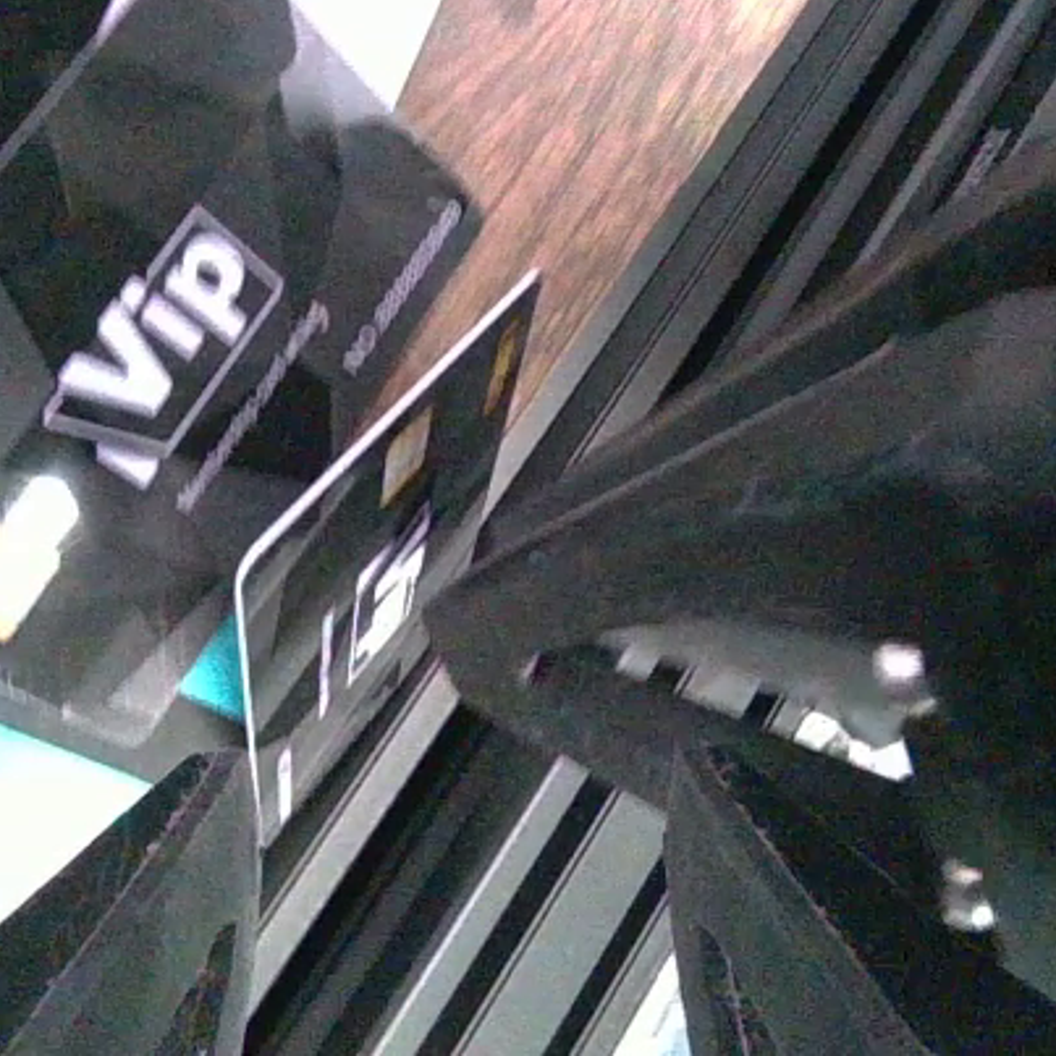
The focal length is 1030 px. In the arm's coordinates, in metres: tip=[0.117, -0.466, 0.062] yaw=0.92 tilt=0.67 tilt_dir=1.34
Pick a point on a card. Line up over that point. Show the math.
Card: pixel (334, 583)
Where the gripper would land: (243, 648)
Offset right in the picture ≈ 0.014 m
Offset up in the picture ≈ 0.005 m
Picture right, in the arm's axes = (cos(yaw), sin(yaw)) = (cos(0.92), sin(0.92)) = (0.606, 0.796)
Picture up, in the arm's axes = (-sin(yaw), cos(yaw)) = (-0.796, 0.606)
Move = offset right × picture right + offset up × picture up = 0.014 × (0.606, 0.796) + 0.005 × (-0.796, 0.606) = (0.005, 0.014) m
Target = tip + move = (0.117, -0.466) + (0.005, 0.014) = (0.122, -0.452) m
Distance to move = √(0.005² + 0.014²) = 0.015 m
Lined up already (within 0.02 m)? 0.015 < 0.02, so yes
